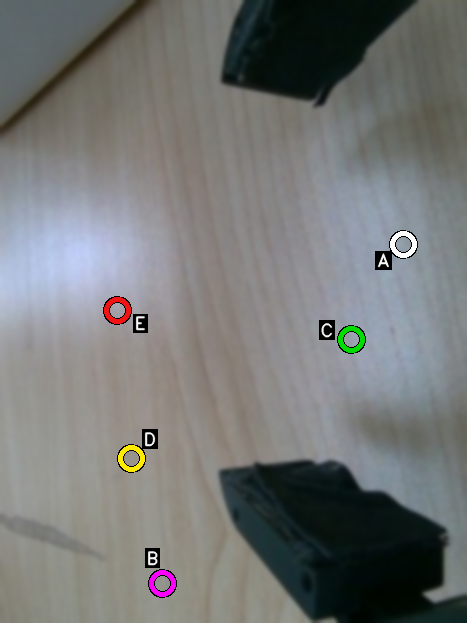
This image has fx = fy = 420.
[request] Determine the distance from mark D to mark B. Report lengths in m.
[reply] 0.05 meters
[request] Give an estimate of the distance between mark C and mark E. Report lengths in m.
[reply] 0.09 meters
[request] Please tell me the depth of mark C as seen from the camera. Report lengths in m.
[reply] 0.11 meters
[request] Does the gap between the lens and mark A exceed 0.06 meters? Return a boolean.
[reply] True
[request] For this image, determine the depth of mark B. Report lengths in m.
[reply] 0.15 meters
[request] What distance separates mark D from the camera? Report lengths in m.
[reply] 0.16 meters
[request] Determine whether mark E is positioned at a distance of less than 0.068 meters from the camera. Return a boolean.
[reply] False
